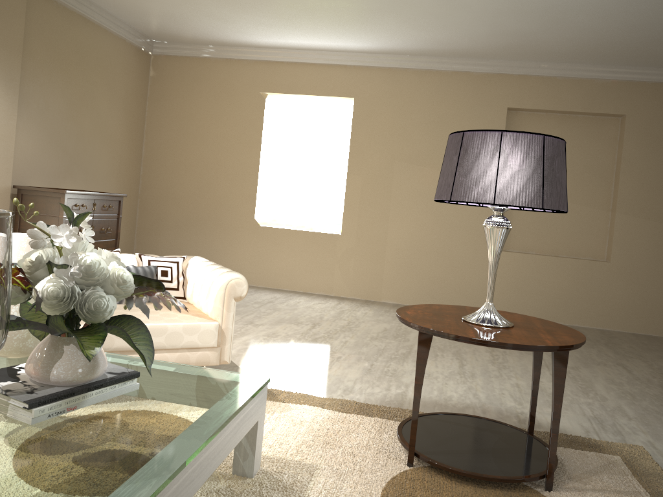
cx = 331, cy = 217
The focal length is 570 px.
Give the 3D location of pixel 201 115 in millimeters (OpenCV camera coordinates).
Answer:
(-1332, -1045, 5854)

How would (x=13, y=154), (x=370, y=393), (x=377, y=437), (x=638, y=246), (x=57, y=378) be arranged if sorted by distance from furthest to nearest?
(x=638, y=246) > (x=13, y=154) > (x=370, y=393) > (x=377, y=437) > (x=57, y=378)

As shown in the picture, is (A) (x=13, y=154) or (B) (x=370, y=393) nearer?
(B) (x=370, y=393)

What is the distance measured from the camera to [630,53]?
4730 mm

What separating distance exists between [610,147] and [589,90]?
1.85ft

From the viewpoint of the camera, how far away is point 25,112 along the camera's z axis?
4246mm

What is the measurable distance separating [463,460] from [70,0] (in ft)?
14.5

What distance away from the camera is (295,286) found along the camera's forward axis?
224 inches

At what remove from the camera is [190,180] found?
5.88 metres

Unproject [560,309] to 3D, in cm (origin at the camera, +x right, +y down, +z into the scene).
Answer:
(210, 84, 525)

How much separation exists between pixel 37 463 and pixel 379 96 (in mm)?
5536

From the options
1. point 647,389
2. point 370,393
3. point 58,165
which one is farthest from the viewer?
point 58,165

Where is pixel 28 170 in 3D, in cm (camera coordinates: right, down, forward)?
(-229, -36, 433)

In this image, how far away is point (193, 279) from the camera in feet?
9.03

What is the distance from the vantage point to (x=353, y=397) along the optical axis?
2.68 meters

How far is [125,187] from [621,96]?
4.76 metres

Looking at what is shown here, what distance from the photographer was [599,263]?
17.0 ft

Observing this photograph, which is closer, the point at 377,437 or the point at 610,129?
the point at 377,437

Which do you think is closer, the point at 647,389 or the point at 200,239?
the point at 647,389

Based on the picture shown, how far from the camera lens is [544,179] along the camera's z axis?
6.25 feet

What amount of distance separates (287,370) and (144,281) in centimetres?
152

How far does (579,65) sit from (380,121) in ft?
6.11

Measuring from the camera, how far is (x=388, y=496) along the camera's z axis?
69.0 inches
